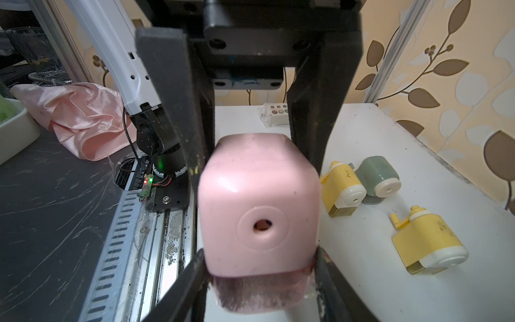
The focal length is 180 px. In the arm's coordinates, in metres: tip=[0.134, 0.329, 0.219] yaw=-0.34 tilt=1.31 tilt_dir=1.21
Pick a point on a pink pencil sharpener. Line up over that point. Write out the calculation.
Pink pencil sharpener: pixel (259, 200)
Spot straight below the gripper: (263, 260)
Gap right in the picture ≈ -0.006 m
Gap up in the picture ≈ 0.005 m
Picture right, in the arm's axes = (cos(yaw), sin(yaw)) = (cos(-0.34), sin(-0.34)) = (0.943, -0.333)
Picture up, in the arm's axes = (-sin(yaw), cos(yaw)) = (0.333, 0.943)
Move = gap right × picture right + gap up × picture up = -0.006 × (0.943, -0.333) + 0.005 × (0.333, 0.943) = (-0.004, 0.007) m
Target = tip + move = (0.134, 0.329) + (-0.004, 0.007) = (0.130, 0.336) m
Length of the move = √((-0.004)² + 0.007²) = 0.008 m
Lined up before the move (within 0.02 m)? 0.008 < 0.02, so yes
